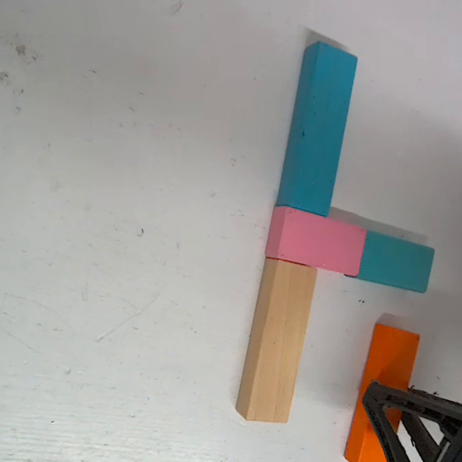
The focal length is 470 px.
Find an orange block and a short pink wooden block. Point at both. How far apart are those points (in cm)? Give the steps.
Orange block: pixel (390, 361), depth ≈ 32.2 cm
Short pink wooden block: pixel (311, 240), depth ≈ 27.5 cm
Gap across the image ≈ 9.9 cm
Depth gap = 32.2 - 27.5 = 4.7 cm
Total distance = √(gap across the image² + depth gap²) = √(9.9² + 4.7²) = 11.0 cm
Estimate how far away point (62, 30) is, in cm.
22.5
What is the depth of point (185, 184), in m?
0.257
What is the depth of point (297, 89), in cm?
27.8
